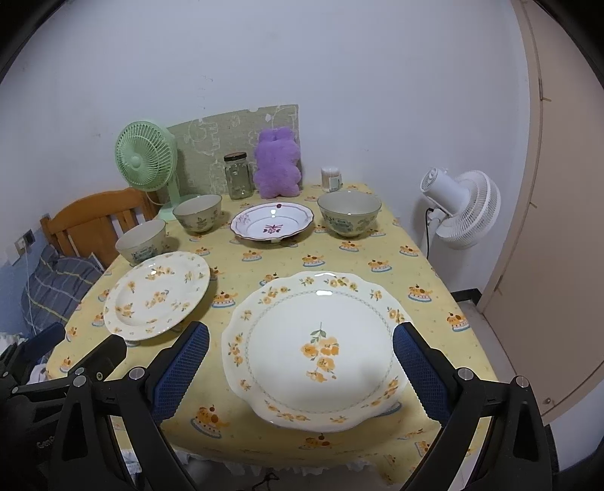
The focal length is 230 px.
Pick the farther one: the spot at column 416, row 286 or the spot at column 211, row 415. Tell me briefly.
Answer: The spot at column 416, row 286 is more distant.
Which one is more distant from the lens: the spot at column 404, row 428 or the spot at column 155, row 260? Tell me briefly.
Answer: The spot at column 155, row 260 is the farther one.
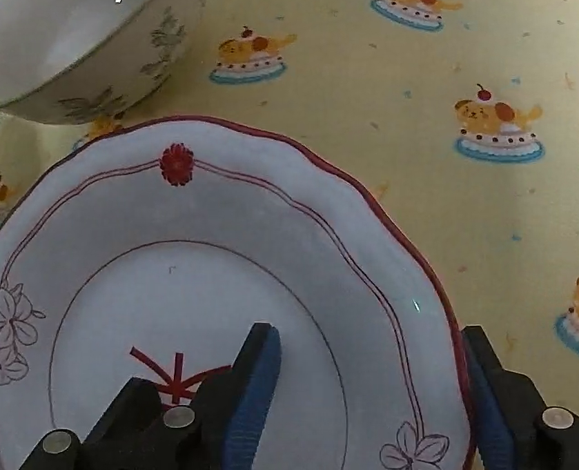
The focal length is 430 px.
Pick the farther one: the spot at column 290, row 30 or the spot at column 488, row 394. Tell me briefly.
Answer: The spot at column 290, row 30 is more distant.
Which one is more distant from the lens: the spot at column 225, row 465 or the spot at column 201, row 142? Tell me briefly.
Answer: The spot at column 201, row 142 is the farther one.
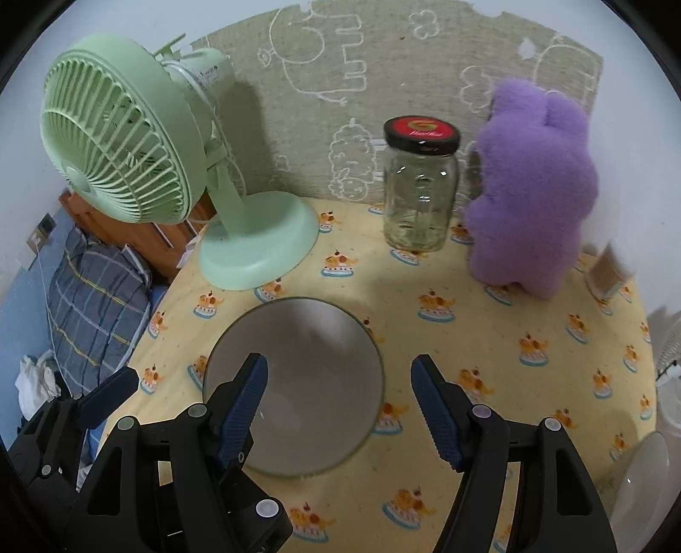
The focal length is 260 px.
Pick the farther one: the spot at column 165, row 397 or the spot at column 195, row 259. Tell me briefly.
Answer: The spot at column 195, row 259 is more distant.
Which one is more distant from the lens: the spot at column 116, row 232 or the spot at column 327, row 446? Tell me briefly.
Answer: The spot at column 116, row 232 is the farther one.
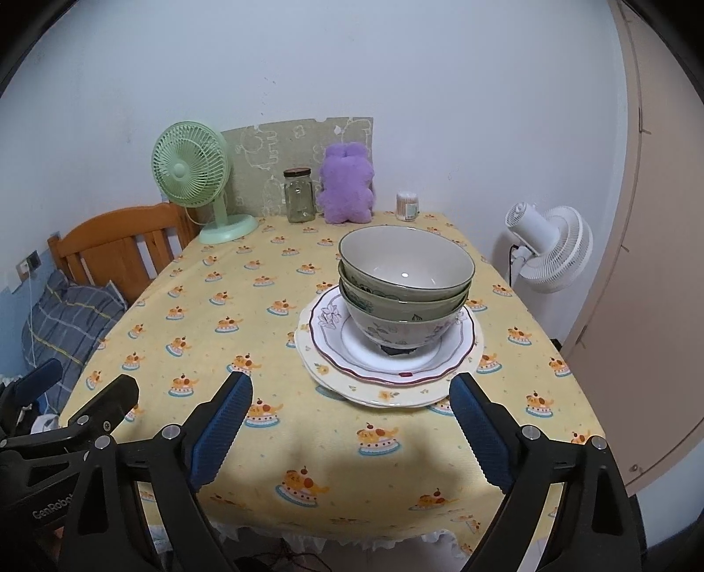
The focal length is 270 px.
Pick the farther one: the spot at column 153, row 326 or the spot at column 468, row 327. Tell me briefly.
Answer: The spot at column 153, row 326 is more distant.
Which one is more distant from the lens: the spot at column 299, row 327 or the spot at column 134, row 396? Tell me briefly.
Answer: The spot at column 299, row 327 is the farther one.
